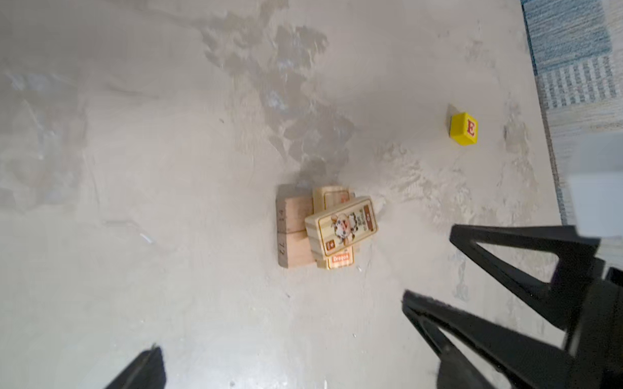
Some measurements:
measured depth of the lettered yellow cube @ column 463, row 128 ... 16 inches
the tower @ column 329, row 233 depth from viewpoint ... 10 inches
depth difference (the spot at column 438, row 55 farther than the spot at column 112, row 342) ... 8 inches
the spot at column 57, row 276 z-depth ... 8 inches
measured depth of the spot at column 289, row 247 ... 11 inches
